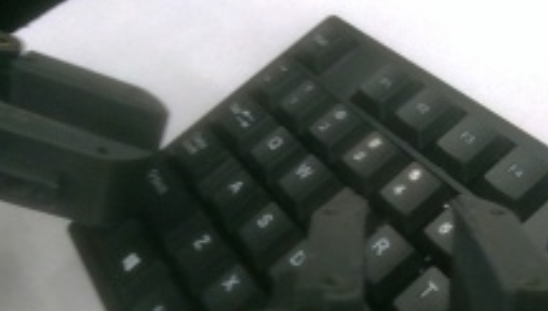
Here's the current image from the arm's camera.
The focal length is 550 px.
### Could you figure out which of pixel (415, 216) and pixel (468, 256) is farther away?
pixel (415, 216)

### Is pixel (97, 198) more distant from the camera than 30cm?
no

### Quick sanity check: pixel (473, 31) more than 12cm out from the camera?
yes

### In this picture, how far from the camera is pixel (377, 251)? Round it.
roughly 14cm

